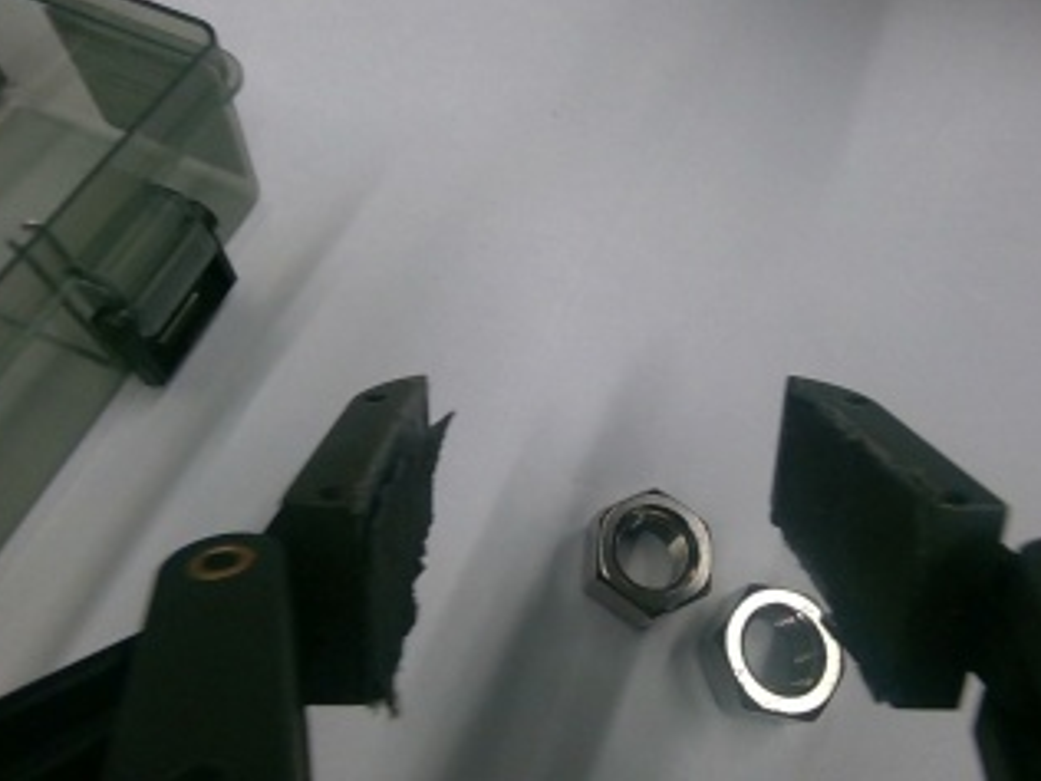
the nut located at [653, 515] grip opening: 2.1 cm
